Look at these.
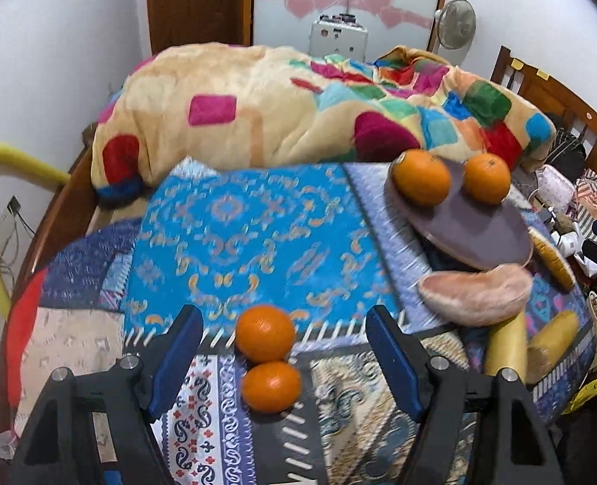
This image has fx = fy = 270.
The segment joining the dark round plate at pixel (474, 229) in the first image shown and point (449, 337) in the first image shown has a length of fourteen centimetres.
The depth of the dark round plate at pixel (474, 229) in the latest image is twenty-four centimetres.
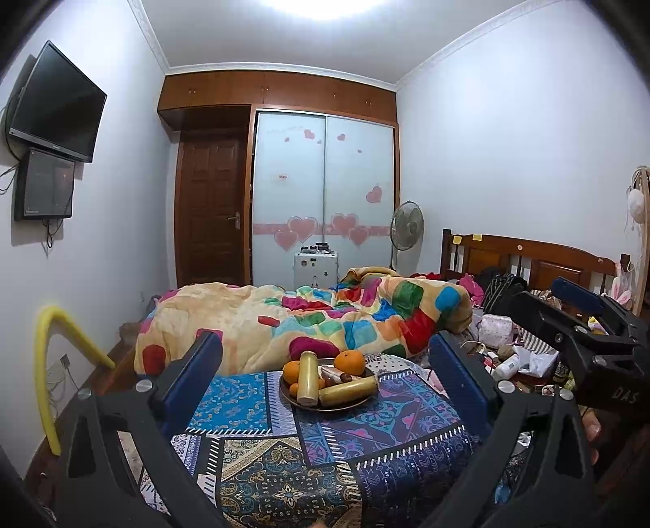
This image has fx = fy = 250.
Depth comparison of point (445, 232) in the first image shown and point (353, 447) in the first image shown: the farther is point (445, 232) in the first image shown.
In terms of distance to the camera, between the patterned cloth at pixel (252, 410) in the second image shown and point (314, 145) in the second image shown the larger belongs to point (314, 145) in the second image shown.
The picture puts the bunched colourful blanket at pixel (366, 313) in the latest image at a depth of ninety-eight centimetres.
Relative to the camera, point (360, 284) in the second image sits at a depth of one hundred thirty-five centimetres.
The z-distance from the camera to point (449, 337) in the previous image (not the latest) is seventeen centimetres.
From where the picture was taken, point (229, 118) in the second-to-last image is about forty-three centimetres away.
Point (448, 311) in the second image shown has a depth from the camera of eighty centimetres.
